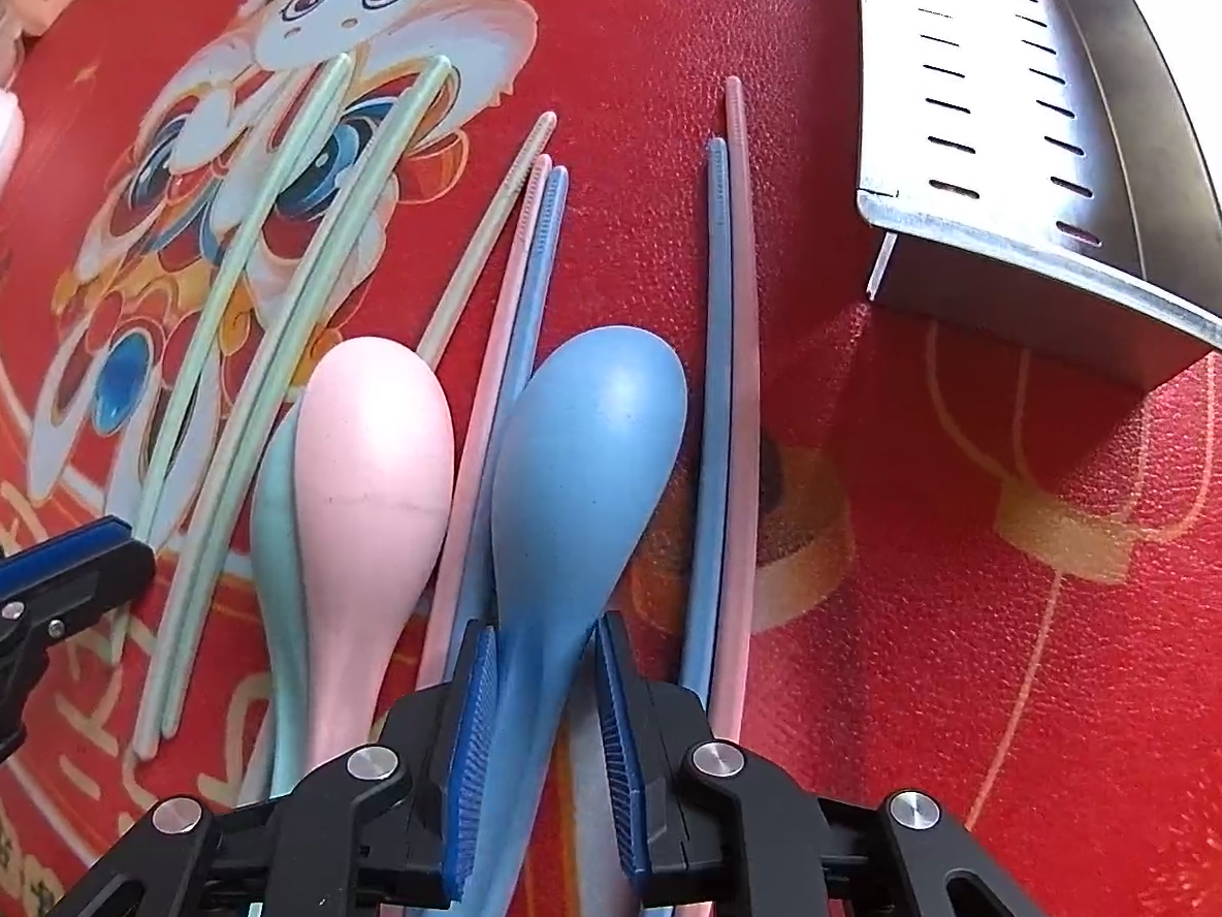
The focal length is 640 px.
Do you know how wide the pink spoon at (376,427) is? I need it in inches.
1.1 inches.
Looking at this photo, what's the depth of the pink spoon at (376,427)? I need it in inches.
5.0 inches.
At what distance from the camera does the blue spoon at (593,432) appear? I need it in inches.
4.2 inches.
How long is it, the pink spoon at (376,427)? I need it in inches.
3.3 inches.
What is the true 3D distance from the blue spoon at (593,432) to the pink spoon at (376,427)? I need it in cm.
4.6 centimeters.
